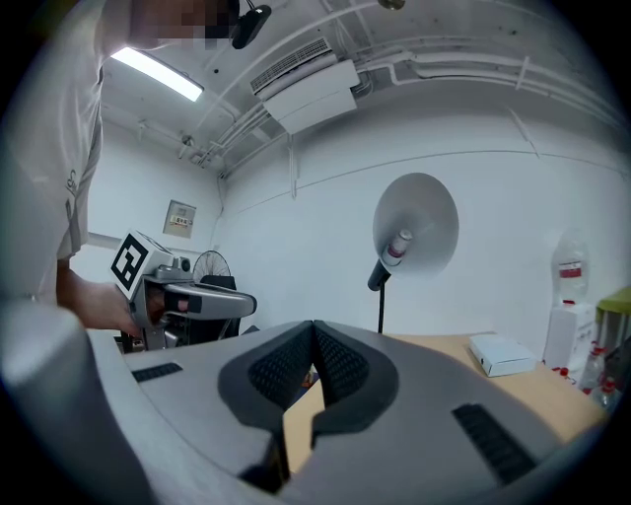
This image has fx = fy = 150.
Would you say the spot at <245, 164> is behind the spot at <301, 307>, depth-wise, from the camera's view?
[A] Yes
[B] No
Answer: A
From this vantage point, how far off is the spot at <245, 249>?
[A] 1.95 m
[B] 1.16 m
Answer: A
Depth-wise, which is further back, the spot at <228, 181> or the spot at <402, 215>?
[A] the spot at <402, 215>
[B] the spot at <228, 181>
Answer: B
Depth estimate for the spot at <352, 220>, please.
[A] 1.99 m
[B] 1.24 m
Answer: B
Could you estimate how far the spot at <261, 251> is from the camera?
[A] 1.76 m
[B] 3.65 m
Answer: A
